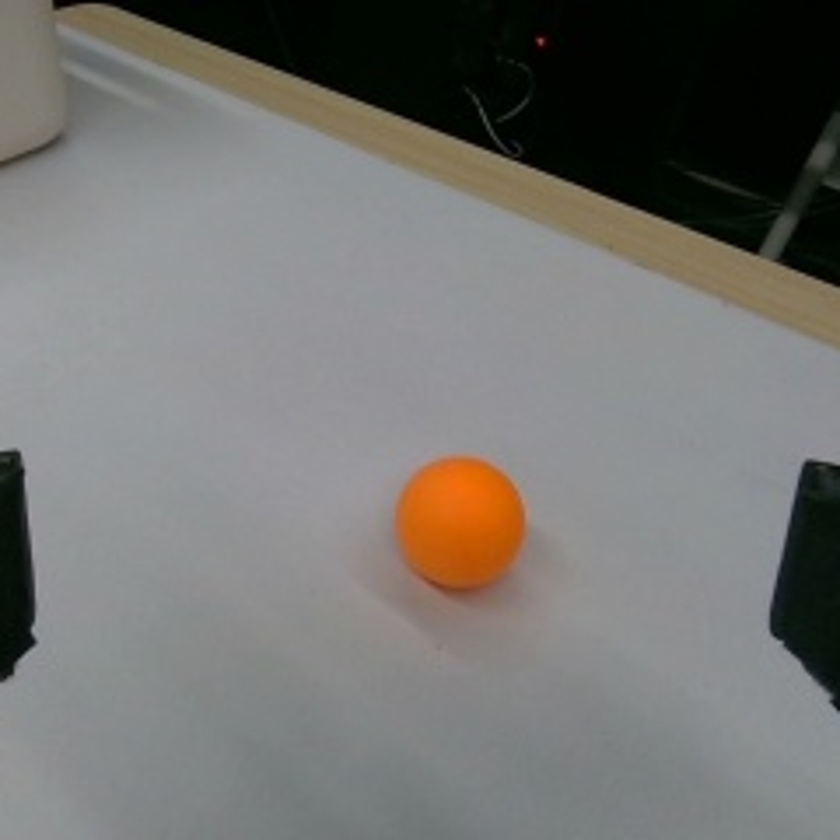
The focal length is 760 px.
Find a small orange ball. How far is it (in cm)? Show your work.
Position in the image: (463, 516)
Edges: (460, 456), (460, 586)
Span in pixels = 586 − 456 = 130 px
Physical span ≈ 3.8 cm
Depth = focal length × physical span ÷ span in pixels = 760 × 3.8 ÷ 130 = 22.2 cm
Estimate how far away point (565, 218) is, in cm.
45.3
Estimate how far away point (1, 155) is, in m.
0.404
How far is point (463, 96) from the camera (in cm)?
155.4
